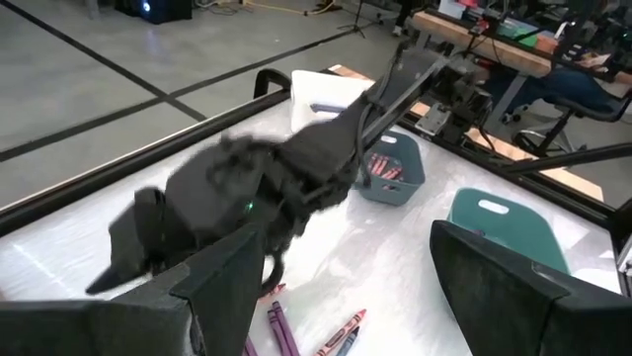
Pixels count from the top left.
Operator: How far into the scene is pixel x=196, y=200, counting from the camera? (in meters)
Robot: 0.225 m
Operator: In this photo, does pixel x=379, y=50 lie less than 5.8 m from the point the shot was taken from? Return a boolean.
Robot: True
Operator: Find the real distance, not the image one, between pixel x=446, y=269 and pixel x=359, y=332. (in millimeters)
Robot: 322 mm
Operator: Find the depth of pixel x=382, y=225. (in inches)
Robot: 20.6 in
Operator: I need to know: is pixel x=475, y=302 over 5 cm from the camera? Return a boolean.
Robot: True
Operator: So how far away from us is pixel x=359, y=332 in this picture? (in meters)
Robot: 0.378 m
